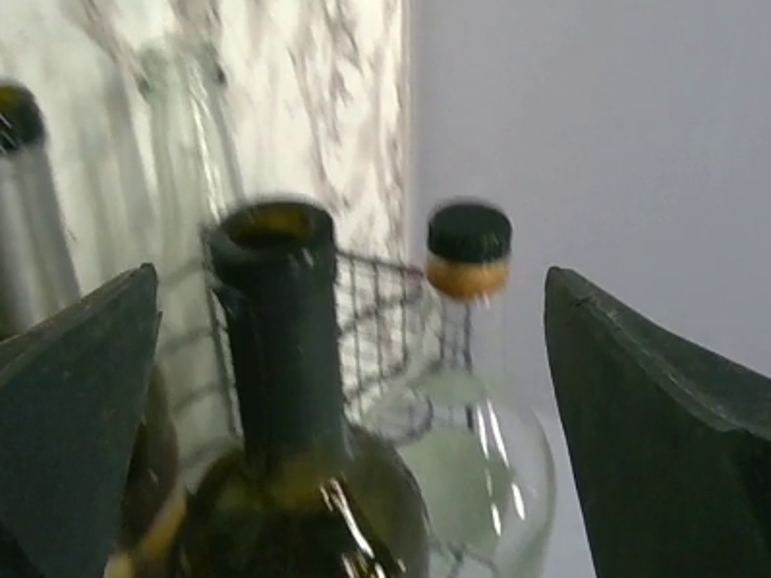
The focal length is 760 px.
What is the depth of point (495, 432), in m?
0.30
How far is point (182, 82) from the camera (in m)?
0.29
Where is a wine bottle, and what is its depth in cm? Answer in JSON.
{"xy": [304, 536], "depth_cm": 19.8}
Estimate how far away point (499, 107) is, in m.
0.60
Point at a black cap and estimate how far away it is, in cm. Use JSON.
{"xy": [466, 232], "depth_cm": 24.8}
